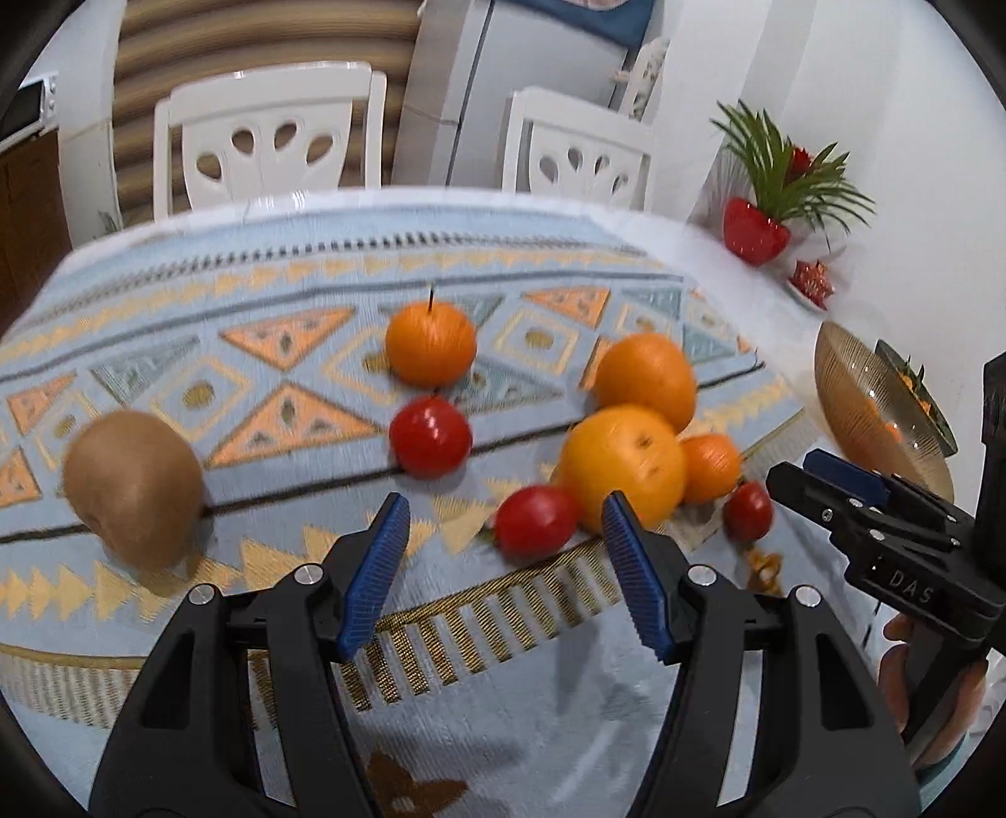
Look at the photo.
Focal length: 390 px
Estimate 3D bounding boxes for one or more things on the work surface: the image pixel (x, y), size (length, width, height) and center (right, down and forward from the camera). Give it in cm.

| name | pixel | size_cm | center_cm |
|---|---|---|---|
| red cherry tomato | [536, 521] | [2.9, 2.2, 2.4] | [1.1, 4.6, 14.4] |
| red cherry tomato | [429, 438] | [2.8, 2.6, 2.7] | [-3.0, 1.6, 15.4] |
| orange fruit | [428, 345] | [4.2, 2.8, 3.3] | [-3.6, -2.7, 18.6] |

